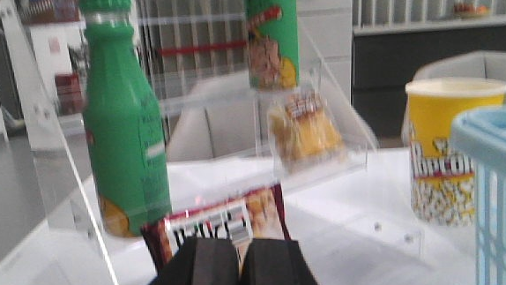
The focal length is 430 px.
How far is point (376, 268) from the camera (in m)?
0.500
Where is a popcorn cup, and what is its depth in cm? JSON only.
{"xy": [442, 170], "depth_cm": 56.2}
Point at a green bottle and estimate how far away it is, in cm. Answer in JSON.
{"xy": [121, 115], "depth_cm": 35.4}
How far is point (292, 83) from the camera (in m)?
0.547
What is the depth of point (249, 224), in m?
0.392
